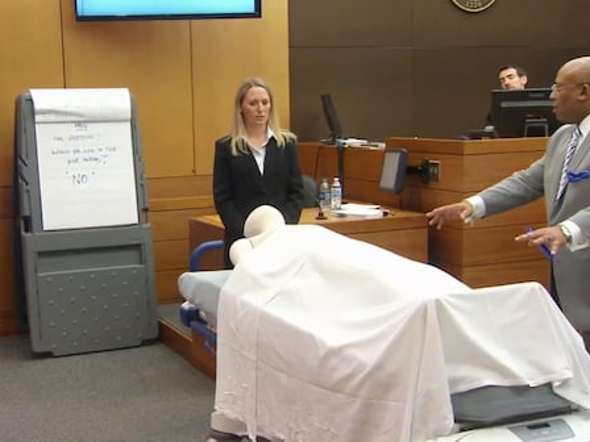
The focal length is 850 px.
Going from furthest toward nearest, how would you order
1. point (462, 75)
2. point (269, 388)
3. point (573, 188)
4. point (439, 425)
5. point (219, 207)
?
point (462, 75)
point (219, 207)
point (573, 188)
point (269, 388)
point (439, 425)

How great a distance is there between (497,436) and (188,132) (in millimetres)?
3976

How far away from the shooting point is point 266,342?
93.1 inches

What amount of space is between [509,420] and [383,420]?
292mm

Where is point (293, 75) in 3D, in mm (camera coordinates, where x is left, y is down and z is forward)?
(16, -1131, 6575)

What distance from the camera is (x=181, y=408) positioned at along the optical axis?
3.92 meters

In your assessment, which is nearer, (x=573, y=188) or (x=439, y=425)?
(x=439, y=425)

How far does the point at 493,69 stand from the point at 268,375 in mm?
5526

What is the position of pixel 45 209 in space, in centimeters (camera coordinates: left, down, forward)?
(140, -6, 469)

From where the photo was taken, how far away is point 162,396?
4087 millimetres

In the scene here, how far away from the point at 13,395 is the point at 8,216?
1.42m

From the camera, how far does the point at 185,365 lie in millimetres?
4593

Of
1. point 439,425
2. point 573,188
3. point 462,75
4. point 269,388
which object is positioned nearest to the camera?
point 439,425

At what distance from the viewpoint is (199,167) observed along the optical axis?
567 centimetres

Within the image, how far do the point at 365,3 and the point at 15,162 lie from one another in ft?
10.4

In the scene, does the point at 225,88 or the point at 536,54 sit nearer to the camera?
the point at 225,88

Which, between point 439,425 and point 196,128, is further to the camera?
point 196,128

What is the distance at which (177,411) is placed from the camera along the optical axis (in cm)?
389

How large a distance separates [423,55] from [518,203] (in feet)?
13.2

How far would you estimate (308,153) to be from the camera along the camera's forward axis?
592cm

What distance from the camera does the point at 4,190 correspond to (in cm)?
513

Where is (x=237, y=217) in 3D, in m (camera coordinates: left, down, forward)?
(0.27, -0.02, 4.00)

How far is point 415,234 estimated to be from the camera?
183 inches
